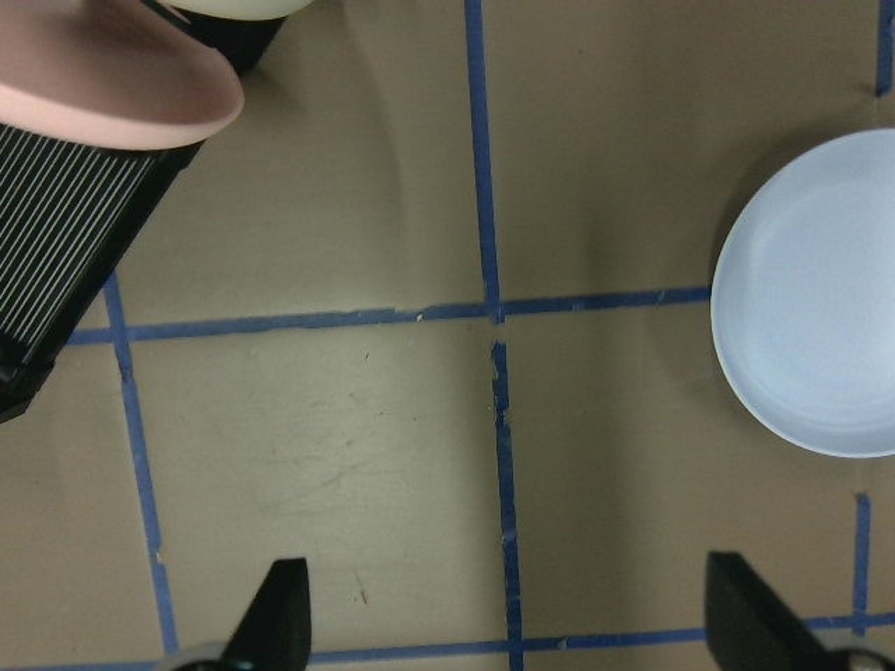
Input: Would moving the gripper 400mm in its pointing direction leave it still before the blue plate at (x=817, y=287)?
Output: No.
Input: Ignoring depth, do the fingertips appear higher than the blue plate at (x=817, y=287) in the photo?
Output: No.
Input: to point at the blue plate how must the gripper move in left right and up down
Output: Right 220mm, then up 63mm.
